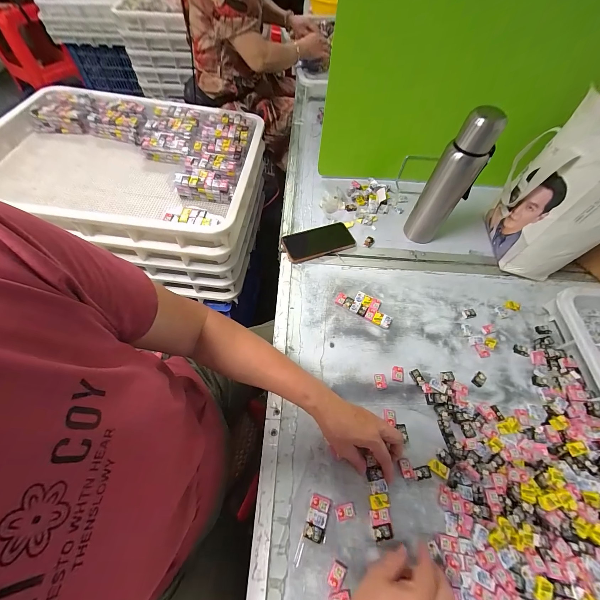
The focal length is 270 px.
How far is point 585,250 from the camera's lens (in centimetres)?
53.5

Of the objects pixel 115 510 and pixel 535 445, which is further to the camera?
pixel 535 445

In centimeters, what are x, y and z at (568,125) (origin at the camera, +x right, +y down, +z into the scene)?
(46.4, -30.1, 46.9)

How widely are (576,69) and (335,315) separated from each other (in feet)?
2.154

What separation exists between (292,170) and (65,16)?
174.5 centimetres

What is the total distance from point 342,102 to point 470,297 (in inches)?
24.49

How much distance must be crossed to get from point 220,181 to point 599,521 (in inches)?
34.22

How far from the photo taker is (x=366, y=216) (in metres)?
0.692

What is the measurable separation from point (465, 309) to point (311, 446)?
420 mm

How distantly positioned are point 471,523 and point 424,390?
186mm

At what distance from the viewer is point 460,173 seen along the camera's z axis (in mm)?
510

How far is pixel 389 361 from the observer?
0.513m

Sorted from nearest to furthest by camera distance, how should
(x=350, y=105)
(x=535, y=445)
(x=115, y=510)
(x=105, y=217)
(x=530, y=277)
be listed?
(x=115, y=510) < (x=535, y=445) < (x=105, y=217) < (x=530, y=277) < (x=350, y=105)

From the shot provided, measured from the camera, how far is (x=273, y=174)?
59.98 inches

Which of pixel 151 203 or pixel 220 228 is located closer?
pixel 220 228

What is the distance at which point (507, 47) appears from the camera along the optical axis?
0.449m

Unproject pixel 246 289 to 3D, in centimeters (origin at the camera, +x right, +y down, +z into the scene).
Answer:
(-27.4, -5.3, 138.1)

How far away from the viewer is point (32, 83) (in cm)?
175.0

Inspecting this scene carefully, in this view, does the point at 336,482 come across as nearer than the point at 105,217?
Yes

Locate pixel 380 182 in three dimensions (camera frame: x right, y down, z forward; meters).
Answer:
(0.222, -0.323, 0.744)

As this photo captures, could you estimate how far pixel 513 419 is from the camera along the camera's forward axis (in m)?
0.464

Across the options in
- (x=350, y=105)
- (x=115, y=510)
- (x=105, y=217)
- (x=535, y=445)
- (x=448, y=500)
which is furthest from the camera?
(x=350, y=105)

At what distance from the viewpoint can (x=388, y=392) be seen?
0.485m
